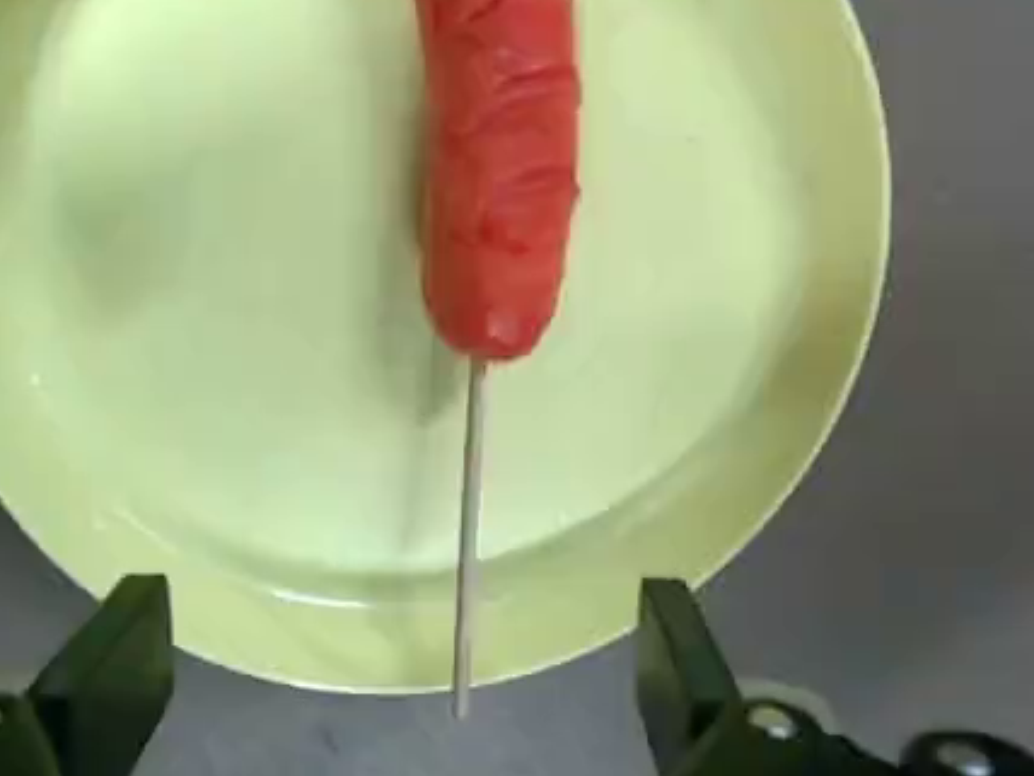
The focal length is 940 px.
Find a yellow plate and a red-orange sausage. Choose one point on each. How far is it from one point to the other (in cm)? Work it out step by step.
Yellow plate: at (165, 201), depth ≈ 18.0 cm
Red-orange sausage: at (494, 177), depth ≈ 16.3 cm
Offset in the image plane ≈ 6.2 cm
Depth offset = 18.0 - 16.3 = 1.7 cm
Total distance = sqrt(offset in the image plane^2 + depth offset^2) = sqrt(6.2^2 + 1.7^2) = 6.4 cm
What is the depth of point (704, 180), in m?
0.198
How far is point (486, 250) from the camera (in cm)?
16.7
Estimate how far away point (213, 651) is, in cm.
19.3
